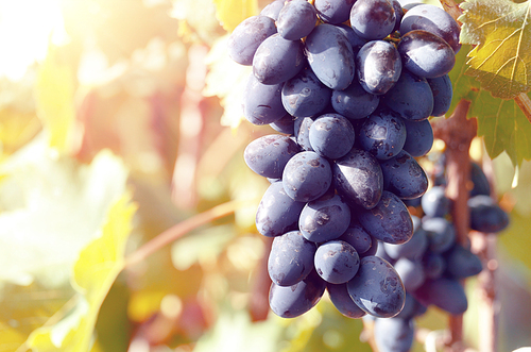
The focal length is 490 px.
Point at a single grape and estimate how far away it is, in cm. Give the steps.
Location: (330, 56)
Edge pixels: (319, 26), (343, 88)
Span in the image = √((343 - 319)² + (88 - 26)²) = 66 px
Physical span ≈ 2.4 cm
Distance from the camera = focal length × physical span / span in the image = 490 × 2.4 / 66 = 17.8 cm
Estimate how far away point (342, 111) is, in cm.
18.3
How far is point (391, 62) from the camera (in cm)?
17.3
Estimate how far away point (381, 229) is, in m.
0.184
